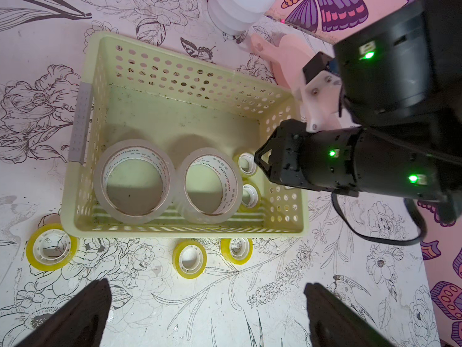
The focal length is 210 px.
planar gripper move to the pale yellow-green storage box at (168, 99) (cm; count left and up as positive): (6.3, 4.0)
measured depth of the small yellow roll at (236, 249) (cm): 33.2
the small yellow roll at (236, 249) L/R of the gripper: right
